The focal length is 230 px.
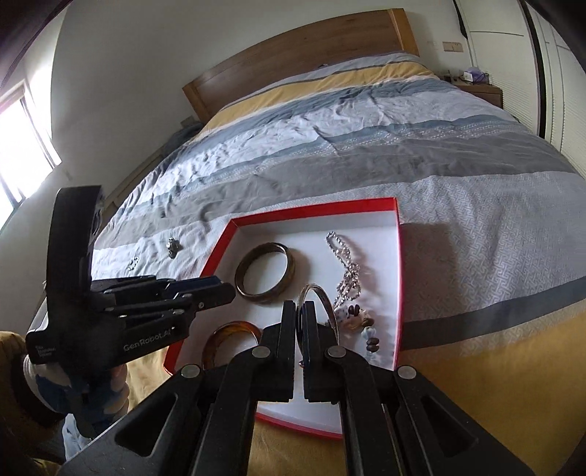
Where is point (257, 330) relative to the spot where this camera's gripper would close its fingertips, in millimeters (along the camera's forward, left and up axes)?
(72, 39, -39)

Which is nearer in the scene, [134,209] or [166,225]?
[166,225]

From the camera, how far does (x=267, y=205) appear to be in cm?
34.5

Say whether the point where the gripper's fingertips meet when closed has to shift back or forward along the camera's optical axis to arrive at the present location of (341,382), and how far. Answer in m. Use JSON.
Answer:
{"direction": "back", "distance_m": 0.061}

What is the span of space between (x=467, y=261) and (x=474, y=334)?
0.224ft

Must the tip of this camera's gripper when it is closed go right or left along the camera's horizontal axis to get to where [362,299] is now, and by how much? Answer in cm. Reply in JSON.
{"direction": "right", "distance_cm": 5.5}

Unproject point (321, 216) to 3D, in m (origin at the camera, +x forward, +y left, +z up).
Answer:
(0.245, -0.025, 0.036)

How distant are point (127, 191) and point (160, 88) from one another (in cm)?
103.4

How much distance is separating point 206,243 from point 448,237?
1.105 ft

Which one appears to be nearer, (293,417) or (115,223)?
(293,417)

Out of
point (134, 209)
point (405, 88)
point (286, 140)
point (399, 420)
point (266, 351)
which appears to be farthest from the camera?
point (134, 209)

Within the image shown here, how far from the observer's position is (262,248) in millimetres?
273

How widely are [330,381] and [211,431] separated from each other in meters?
0.044

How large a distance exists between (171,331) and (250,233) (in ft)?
0.654

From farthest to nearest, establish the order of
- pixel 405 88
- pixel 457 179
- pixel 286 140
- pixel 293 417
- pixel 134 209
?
pixel 134 209, pixel 405 88, pixel 286 140, pixel 457 179, pixel 293 417

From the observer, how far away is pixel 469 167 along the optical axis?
0.235m

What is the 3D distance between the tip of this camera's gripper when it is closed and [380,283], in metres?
0.095

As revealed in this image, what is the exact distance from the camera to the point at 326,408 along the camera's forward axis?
13.9 cm

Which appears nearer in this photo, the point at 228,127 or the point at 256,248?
the point at 256,248

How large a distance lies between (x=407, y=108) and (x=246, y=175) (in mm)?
473

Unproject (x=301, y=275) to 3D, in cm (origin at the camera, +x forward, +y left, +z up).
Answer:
(23.3, -0.4, -2.6)

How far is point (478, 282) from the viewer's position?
14.6cm

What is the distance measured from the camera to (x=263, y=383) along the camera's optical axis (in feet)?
0.224

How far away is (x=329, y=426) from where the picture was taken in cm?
12.9

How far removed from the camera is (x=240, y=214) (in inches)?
14.25

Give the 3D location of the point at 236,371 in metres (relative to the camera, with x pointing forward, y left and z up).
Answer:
(0.068, 0.021, -0.042)

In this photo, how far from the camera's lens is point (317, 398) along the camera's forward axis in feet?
0.218
